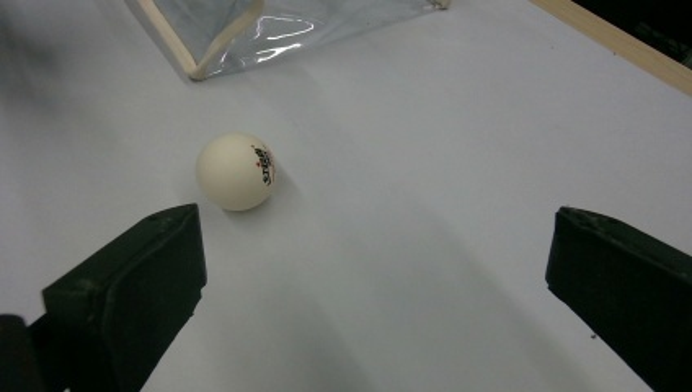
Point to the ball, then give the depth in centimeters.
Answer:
(237, 172), 16.4 centimeters

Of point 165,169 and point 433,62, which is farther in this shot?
point 433,62

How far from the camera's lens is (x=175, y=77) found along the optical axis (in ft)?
0.805

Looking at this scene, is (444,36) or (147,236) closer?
(147,236)

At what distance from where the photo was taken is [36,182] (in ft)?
0.621

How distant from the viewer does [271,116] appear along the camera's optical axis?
23.4cm

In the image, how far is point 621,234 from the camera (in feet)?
0.243

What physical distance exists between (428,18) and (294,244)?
9.90 inches

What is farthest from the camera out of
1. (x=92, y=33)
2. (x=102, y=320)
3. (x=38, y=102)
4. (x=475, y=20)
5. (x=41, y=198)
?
(x=475, y=20)

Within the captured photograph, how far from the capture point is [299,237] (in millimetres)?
187

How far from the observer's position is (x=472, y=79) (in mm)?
277

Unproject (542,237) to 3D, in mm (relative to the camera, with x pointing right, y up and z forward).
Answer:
(113, -24, 202)

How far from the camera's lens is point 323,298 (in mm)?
171

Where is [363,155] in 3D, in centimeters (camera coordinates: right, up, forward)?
(1.1, 2.5, 22.3)

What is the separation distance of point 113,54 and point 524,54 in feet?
1.069

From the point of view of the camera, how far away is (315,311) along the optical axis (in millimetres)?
167

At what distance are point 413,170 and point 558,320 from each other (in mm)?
110

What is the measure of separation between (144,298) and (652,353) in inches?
3.75
